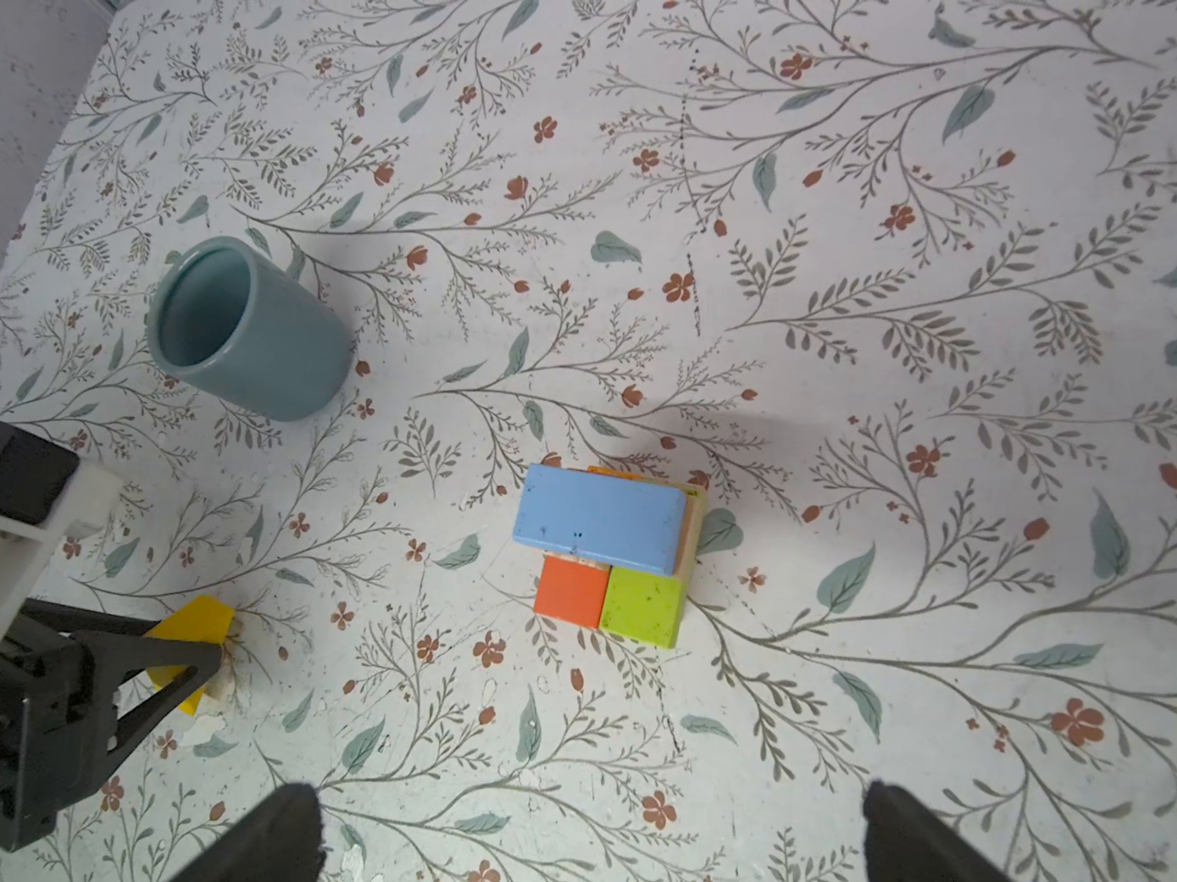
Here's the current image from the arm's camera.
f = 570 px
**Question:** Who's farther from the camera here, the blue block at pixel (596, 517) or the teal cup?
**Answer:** the teal cup

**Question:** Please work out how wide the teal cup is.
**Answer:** roughly 7.0 centimeters

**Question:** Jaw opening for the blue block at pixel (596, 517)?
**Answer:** roughly 2.9 centimeters

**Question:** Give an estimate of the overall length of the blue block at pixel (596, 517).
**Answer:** roughly 6.1 centimeters

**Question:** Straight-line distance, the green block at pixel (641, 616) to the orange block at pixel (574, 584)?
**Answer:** roughly 3.1 centimeters

